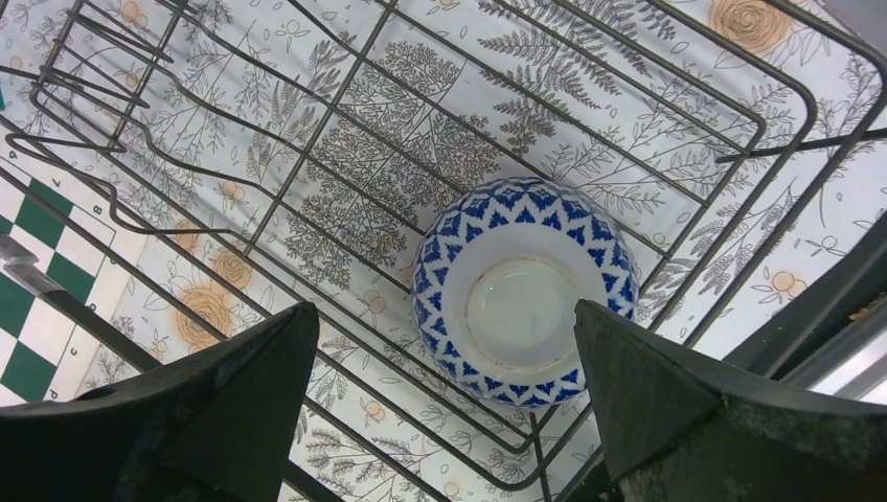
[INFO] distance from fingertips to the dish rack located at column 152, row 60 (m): 0.275
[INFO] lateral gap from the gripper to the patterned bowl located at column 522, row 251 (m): right 0.031
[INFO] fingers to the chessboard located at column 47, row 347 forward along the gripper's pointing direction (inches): 2.8
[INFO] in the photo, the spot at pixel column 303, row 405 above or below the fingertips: below
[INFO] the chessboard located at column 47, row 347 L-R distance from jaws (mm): left 283
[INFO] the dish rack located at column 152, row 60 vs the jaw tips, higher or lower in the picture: higher
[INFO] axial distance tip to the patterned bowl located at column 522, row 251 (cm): 3.7
